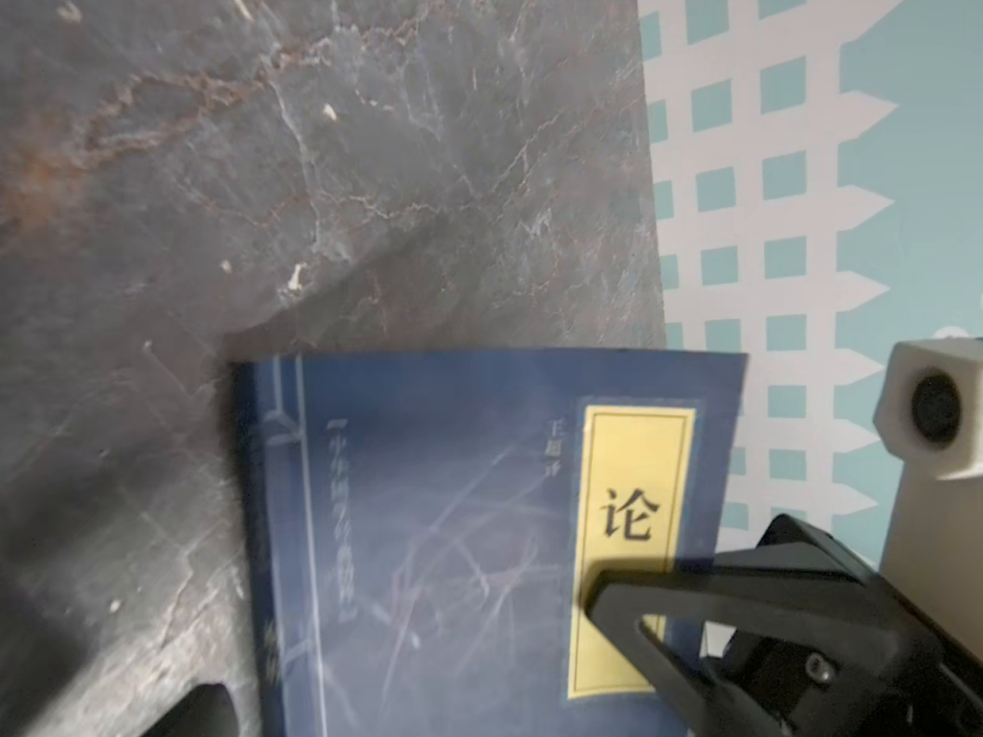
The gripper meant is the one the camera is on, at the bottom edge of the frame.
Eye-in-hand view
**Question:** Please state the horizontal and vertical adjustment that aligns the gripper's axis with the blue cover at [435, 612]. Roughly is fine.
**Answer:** 1 cm to the left; 2 cm down.

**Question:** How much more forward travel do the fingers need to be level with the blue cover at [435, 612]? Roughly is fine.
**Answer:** Roughly 5 cm.

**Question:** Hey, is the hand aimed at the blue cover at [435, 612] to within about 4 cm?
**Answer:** yes

